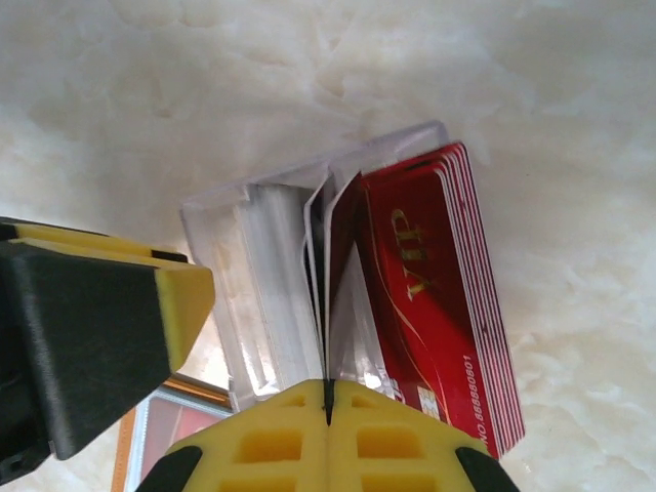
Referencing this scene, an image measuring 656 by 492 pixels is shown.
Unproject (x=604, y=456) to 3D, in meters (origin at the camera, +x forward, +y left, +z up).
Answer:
(0.177, -0.122, -0.091)

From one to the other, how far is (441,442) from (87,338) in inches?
3.77

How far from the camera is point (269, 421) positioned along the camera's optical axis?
0.071m

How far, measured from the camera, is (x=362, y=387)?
0.085 meters

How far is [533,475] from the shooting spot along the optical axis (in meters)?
0.185

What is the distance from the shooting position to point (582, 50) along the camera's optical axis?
0.157 metres

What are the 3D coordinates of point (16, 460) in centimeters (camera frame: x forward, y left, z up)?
(10.8, 8.4, -5.7)

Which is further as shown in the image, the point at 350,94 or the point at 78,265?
the point at 350,94

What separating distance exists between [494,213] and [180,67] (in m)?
0.162

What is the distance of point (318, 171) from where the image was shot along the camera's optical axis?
7.30 inches

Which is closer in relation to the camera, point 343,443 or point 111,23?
point 343,443

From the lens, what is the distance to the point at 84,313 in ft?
0.355

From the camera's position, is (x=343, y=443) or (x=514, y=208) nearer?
(x=343, y=443)

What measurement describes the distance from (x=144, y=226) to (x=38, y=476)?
0.184 meters

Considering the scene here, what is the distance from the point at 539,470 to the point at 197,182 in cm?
21.2

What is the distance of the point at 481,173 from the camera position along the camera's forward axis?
6.74 inches

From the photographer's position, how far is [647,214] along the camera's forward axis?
160 millimetres
